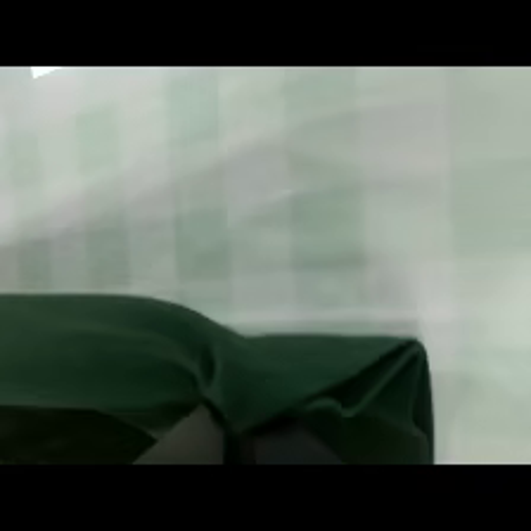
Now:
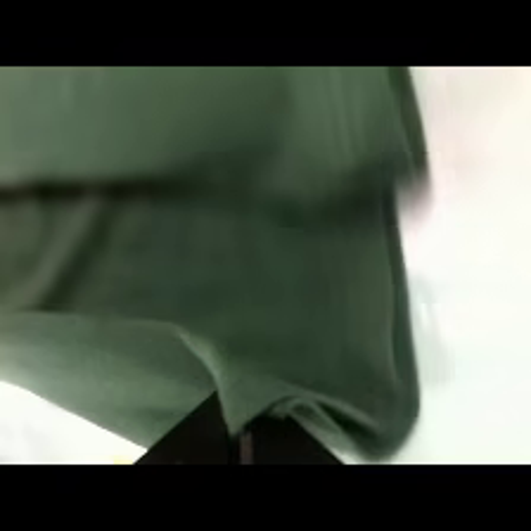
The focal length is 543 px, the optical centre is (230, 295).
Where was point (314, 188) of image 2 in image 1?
out of view
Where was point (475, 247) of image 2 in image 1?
out of view
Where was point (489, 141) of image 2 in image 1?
out of view
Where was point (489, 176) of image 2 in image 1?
out of view
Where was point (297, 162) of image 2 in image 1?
out of view
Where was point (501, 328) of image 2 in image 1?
out of view
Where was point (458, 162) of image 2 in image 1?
out of view
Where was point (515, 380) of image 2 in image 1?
out of view
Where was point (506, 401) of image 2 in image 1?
out of view
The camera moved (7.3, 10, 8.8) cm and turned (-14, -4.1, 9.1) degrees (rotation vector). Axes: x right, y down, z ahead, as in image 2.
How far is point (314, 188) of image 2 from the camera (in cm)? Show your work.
Match in image 1: out of view, so can't triangulate
Estimated depth ≈ 20.5 cm
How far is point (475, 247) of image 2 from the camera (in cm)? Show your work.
Match in image 1: out of view, so can't triangulate
Estimated depth ≈ 17.7 cm
